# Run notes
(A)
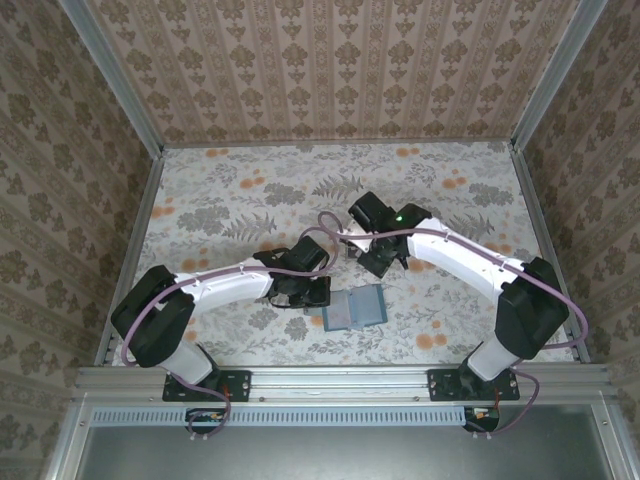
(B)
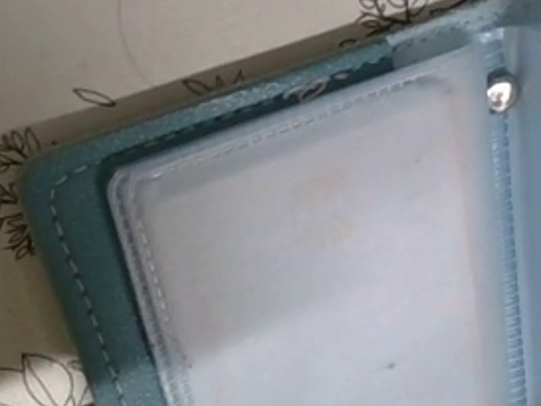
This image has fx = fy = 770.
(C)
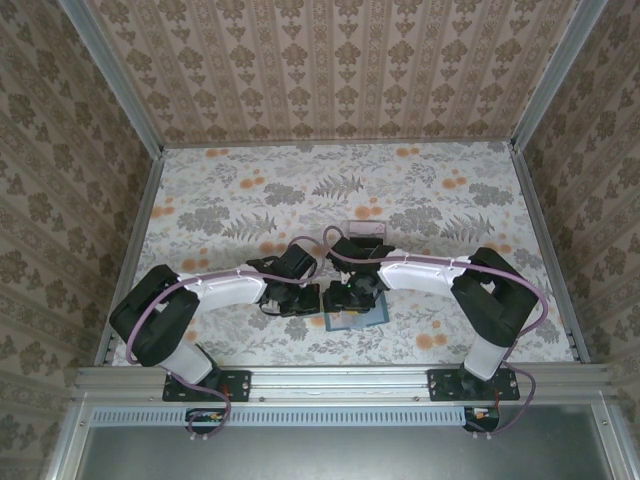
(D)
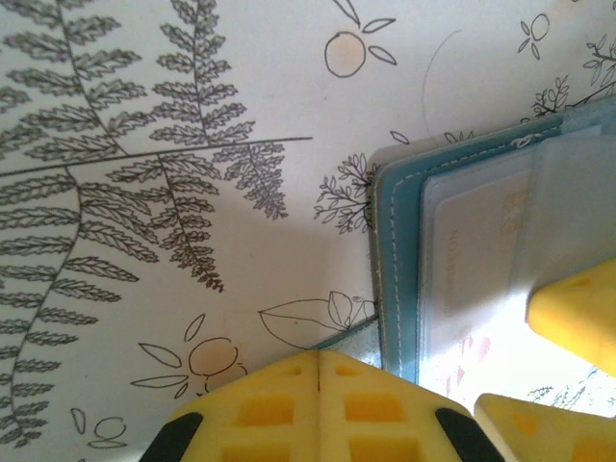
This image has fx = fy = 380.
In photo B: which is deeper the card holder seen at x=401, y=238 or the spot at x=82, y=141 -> The card holder seen at x=401, y=238.
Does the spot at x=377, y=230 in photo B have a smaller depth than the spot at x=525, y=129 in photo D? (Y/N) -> N.
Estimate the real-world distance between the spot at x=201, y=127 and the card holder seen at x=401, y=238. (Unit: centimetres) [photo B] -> 4 centimeters.
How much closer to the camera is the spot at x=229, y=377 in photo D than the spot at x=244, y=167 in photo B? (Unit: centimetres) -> 2 centimeters.
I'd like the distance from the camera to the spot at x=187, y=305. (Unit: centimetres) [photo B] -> 11 centimeters.
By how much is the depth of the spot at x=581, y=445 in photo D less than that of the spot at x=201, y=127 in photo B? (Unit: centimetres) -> 4 centimeters.
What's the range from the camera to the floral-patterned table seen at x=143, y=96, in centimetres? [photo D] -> 6 centimeters.
